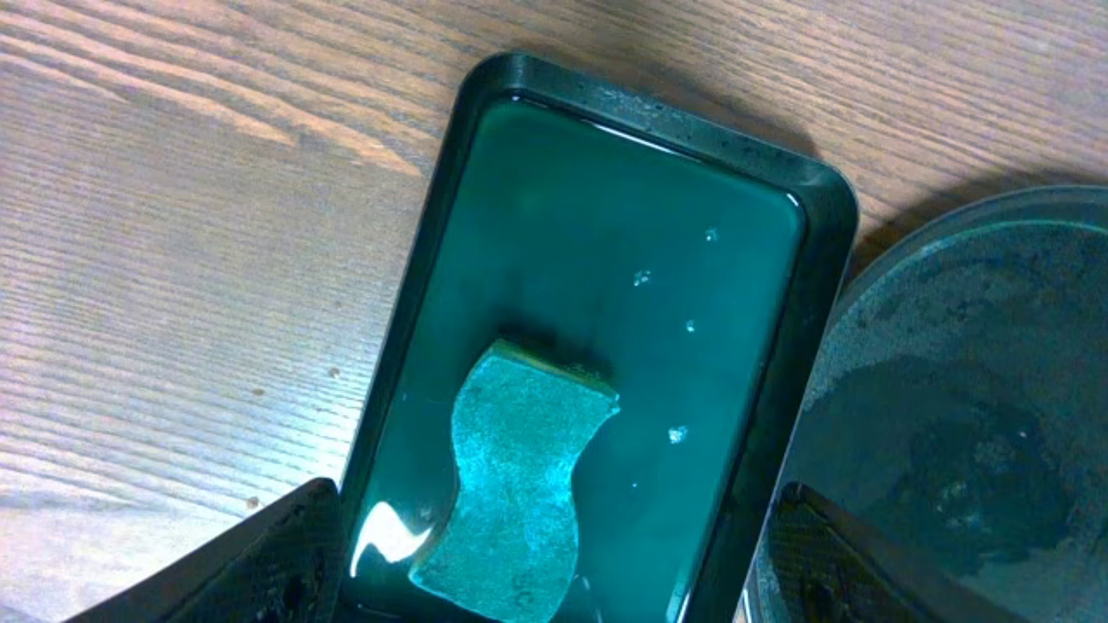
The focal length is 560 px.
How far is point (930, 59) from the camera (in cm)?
30.3
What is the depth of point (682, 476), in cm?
29.1
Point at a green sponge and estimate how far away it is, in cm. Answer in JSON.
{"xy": [532, 407], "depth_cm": 25.3}
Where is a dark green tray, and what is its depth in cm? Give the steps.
Position in the image: (632, 239)
Endpoints: (401, 292), (793, 418)
Size in the image = sqrt((793 - 401)^2 + (418 - 292)^2) = 412 px
Actual size: about 19.6 cm
Depth = focal length * actual size / size in the image = 560 * 19.6 / 412 = 26.6 cm
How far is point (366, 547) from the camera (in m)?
0.272
